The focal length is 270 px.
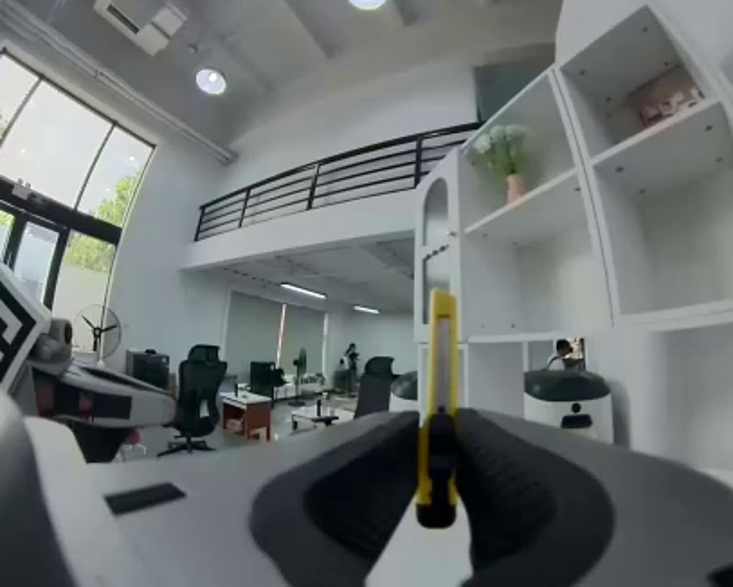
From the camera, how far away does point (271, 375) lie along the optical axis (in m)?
6.223

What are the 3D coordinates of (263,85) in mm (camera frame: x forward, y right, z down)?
(4341, -2102, -3720)

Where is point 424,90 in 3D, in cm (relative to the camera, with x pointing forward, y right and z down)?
(299.2, 62.0, -265.5)

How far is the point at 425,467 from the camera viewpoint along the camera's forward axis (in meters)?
0.101

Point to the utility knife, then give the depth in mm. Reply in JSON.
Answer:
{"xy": [434, 395], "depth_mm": 109}

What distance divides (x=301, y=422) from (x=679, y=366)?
312.3cm

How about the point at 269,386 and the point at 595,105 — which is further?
the point at 269,386

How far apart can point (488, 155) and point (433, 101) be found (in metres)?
3.039

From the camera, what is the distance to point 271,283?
6258 mm

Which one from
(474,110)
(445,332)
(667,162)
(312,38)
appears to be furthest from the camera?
(312,38)

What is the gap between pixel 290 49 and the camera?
3.586 meters

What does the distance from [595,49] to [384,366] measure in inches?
91.35

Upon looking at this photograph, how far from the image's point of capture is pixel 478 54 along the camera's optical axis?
2.646 meters

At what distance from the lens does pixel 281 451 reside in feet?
0.252

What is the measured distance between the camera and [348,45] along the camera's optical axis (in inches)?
139.00

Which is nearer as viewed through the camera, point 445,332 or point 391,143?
point 445,332

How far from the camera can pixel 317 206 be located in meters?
3.487

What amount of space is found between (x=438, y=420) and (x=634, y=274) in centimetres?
52.8
